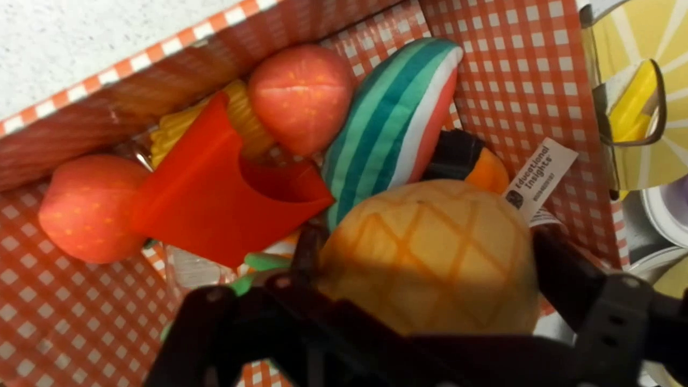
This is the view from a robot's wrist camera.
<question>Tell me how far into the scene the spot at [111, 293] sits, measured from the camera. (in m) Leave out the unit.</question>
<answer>0.218</answer>
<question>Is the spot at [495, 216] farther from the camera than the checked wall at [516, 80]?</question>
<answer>No.</answer>
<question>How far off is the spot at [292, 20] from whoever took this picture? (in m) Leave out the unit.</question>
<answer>0.147</answer>
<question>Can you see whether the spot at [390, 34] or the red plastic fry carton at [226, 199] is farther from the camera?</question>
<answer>spot at [390, 34]</answer>
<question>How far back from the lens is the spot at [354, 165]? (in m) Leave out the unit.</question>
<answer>0.193</answer>
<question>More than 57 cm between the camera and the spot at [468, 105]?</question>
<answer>No.</answer>
